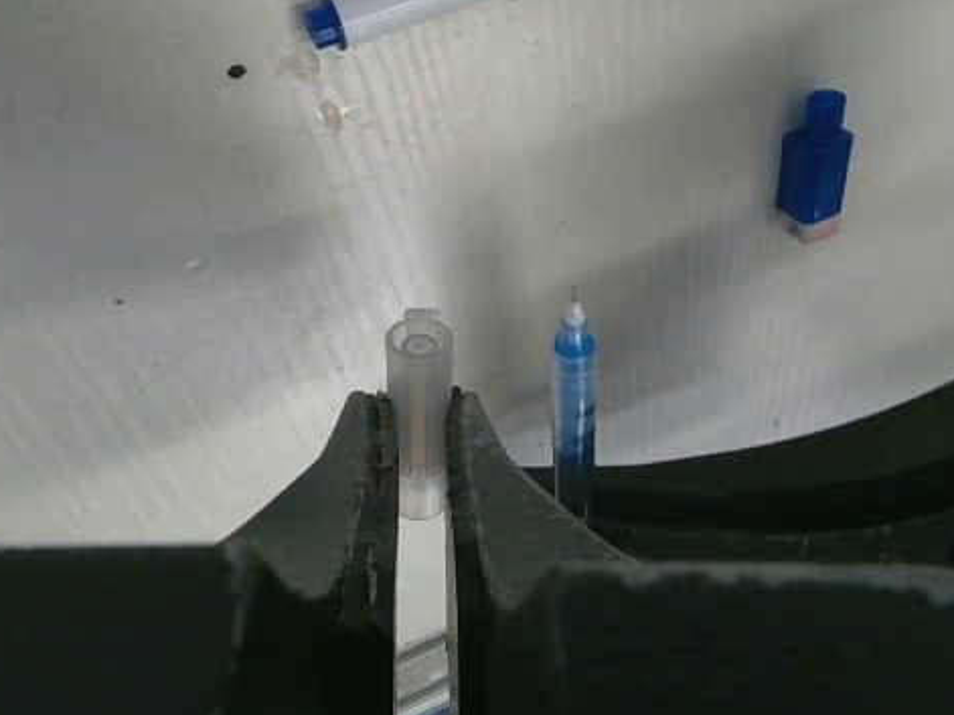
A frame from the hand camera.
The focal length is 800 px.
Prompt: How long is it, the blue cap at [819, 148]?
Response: 0.034 m

